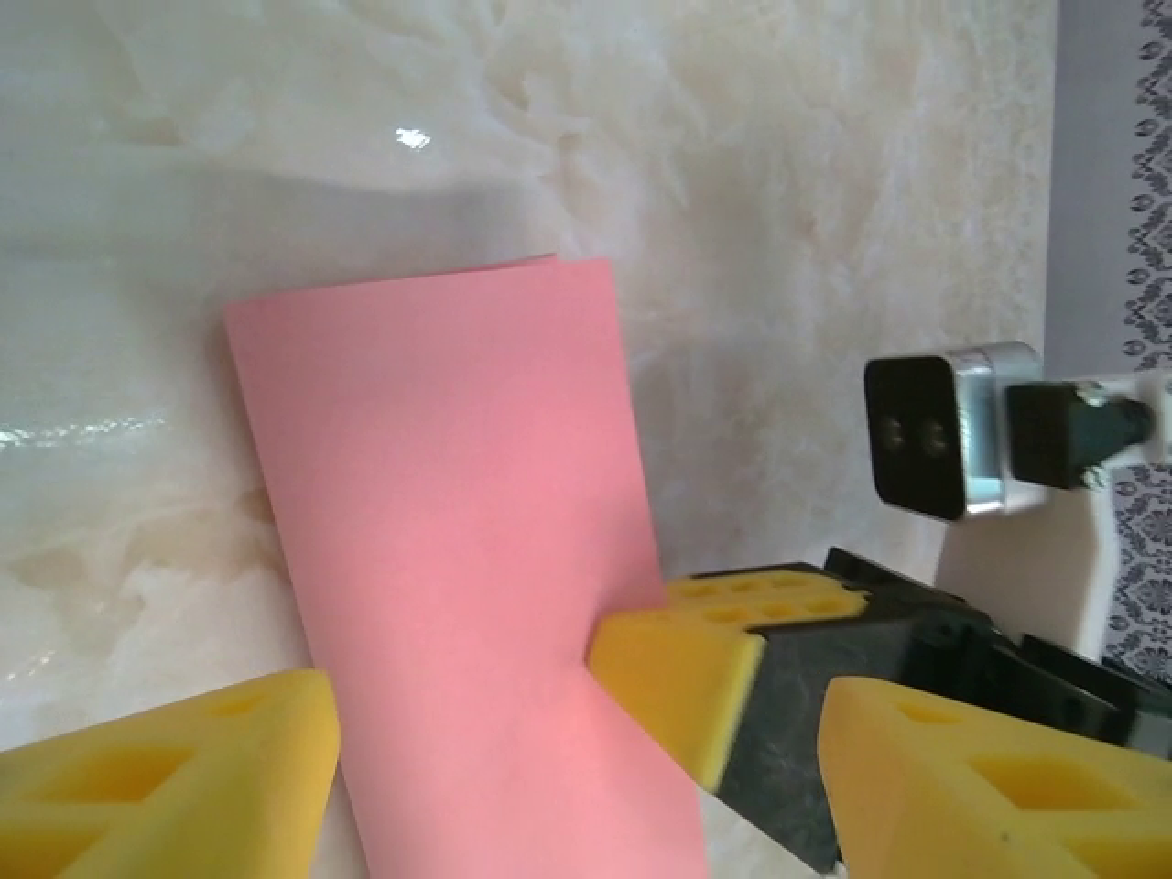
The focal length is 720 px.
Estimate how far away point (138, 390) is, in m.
0.125
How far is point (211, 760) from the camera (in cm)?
6.8
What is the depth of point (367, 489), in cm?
13.7
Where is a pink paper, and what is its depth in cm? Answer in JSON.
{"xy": [442, 420], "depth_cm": 14.3}
